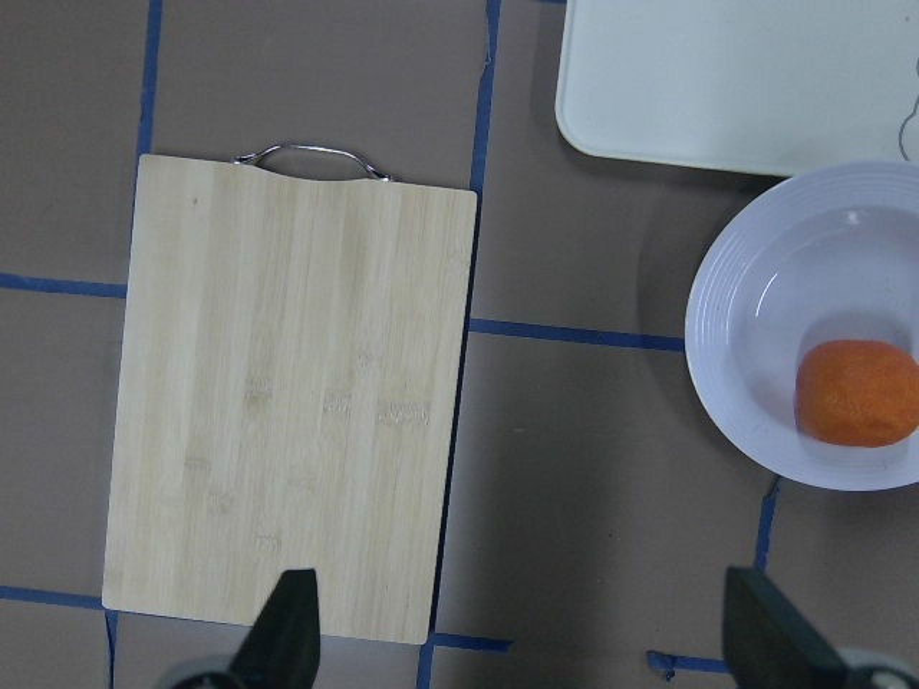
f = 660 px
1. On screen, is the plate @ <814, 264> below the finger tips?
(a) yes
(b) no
b
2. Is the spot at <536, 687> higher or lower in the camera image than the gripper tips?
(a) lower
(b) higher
a
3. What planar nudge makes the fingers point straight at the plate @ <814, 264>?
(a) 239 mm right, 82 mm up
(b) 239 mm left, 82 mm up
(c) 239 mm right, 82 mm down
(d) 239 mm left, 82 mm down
a
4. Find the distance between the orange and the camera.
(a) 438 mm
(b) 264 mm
a
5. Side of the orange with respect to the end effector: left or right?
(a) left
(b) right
b
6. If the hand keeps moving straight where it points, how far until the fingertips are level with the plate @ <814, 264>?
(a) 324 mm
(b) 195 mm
a
